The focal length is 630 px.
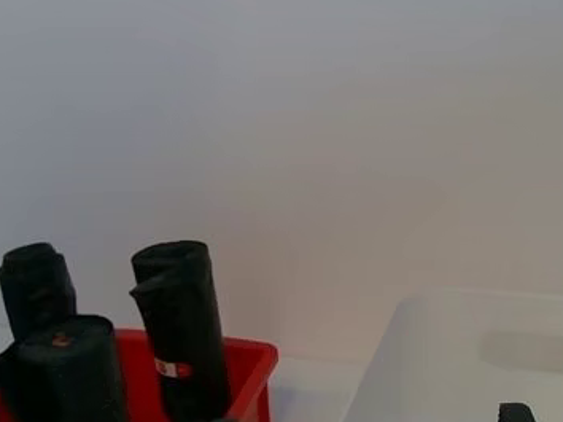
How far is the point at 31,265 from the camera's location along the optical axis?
1.347 feet

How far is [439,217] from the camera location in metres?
0.488

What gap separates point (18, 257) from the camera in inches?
16.36

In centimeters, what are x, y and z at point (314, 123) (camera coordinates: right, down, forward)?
(2.7, -6.9, 49.8)

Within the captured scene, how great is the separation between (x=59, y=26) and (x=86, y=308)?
26.7 cm

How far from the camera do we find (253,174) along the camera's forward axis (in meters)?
0.531

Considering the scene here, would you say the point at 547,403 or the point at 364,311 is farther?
the point at 364,311

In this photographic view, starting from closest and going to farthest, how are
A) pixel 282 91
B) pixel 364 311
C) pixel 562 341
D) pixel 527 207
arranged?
pixel 562 341
pixel 527 207
pixel 282 91
pixel 364 311

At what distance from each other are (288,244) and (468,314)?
0.586 ft

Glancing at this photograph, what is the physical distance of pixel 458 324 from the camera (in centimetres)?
42.2

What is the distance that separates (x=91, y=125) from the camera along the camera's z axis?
56.7 cm

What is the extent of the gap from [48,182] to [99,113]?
0.301 ft

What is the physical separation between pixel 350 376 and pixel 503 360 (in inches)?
6.30

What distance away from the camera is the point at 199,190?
21.78 inches

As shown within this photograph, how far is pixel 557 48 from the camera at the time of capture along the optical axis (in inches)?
16.48

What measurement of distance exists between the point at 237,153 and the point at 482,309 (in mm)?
236

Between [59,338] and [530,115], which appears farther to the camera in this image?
[530,115]

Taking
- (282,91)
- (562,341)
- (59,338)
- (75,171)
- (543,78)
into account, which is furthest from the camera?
(75,171)

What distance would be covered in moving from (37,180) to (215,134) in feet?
0.621

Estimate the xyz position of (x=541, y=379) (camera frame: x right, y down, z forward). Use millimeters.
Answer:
(181, 117, 413)

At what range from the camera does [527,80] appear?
1.417 feet

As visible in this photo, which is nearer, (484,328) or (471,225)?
(484,328)

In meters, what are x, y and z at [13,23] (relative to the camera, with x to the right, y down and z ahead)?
(-0.222, -0.157, 0.558)
